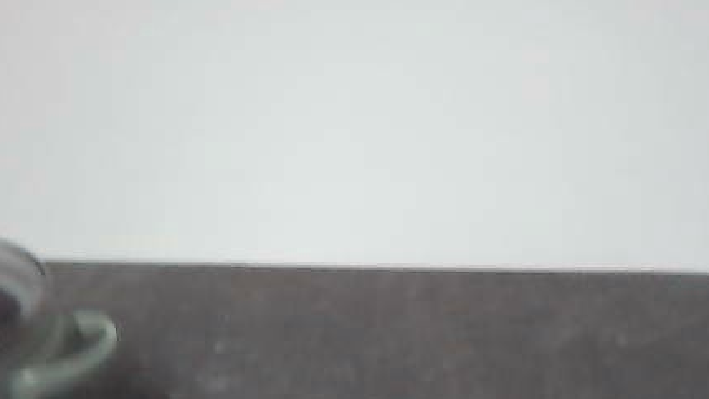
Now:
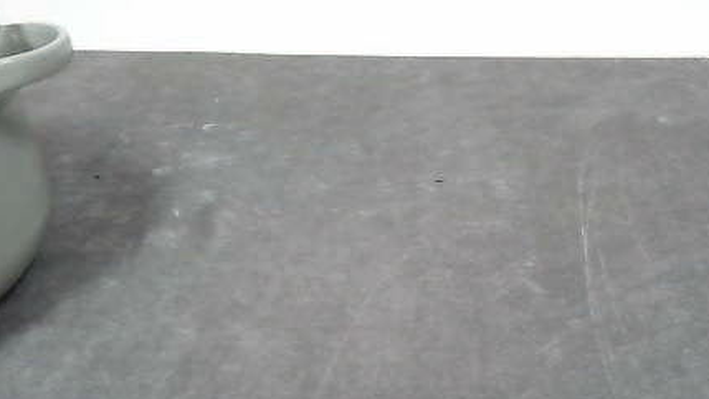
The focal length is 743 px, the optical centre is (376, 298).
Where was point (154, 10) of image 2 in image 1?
[174, 230]
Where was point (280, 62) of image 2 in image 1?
[284, 274]
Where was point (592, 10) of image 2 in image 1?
[558, 233]
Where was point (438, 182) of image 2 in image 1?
out of view
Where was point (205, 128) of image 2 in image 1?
[217, 349]
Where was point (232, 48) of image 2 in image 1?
[241, 261]
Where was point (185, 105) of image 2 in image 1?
[200, 323]
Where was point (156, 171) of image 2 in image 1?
[172, 397]
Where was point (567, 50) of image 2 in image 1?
[538, 265]
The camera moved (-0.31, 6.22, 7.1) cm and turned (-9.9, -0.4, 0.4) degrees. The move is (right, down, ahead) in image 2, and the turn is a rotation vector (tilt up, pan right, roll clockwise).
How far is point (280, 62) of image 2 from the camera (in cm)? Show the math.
Same point in image 1: (284, 274)
Lens distortion: small
Without the rotation = (284, 274) rotated by (9.9, 0.4, -0.4) degrees = (287, 144)
Parallax in y = 144 - 62 = 82 px
Pixels from centre = 144 - 298 = -154 px
Depth = (focal length · move down - pixels from centre · move ahead) / parallax = (743 · 6.22 - (-154) · 7.1) / 82 = (4621.46 - (-1093.4)) / 82 = 5714.86 / 82 = 69.7 cm
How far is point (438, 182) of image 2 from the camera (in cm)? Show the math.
Same point in image 1: out of view, so can't triangulate
Estimated depth ≈ 49.3 cm
